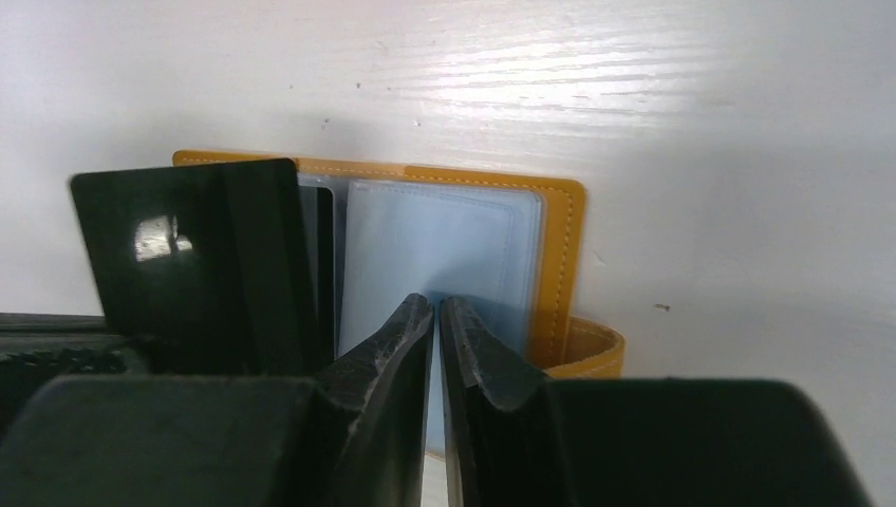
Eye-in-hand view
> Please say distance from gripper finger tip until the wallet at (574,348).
Roughly 4.5 centimeters.
